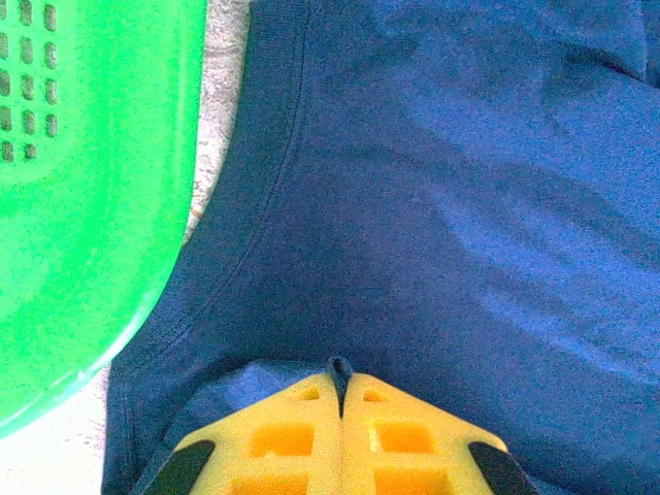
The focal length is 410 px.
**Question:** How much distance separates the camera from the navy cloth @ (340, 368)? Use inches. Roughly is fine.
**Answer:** 4

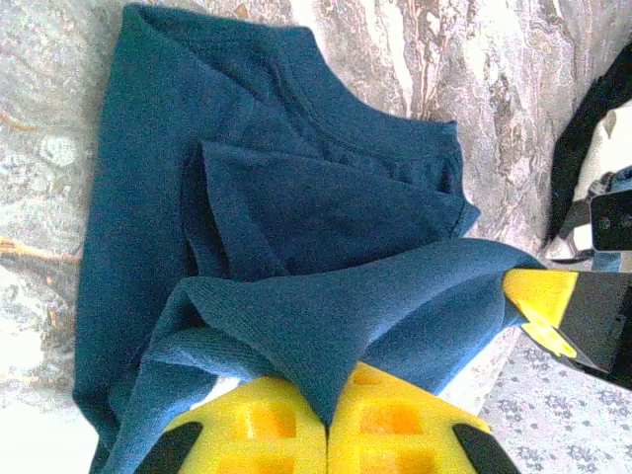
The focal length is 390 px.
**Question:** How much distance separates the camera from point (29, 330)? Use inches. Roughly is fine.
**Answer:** 6

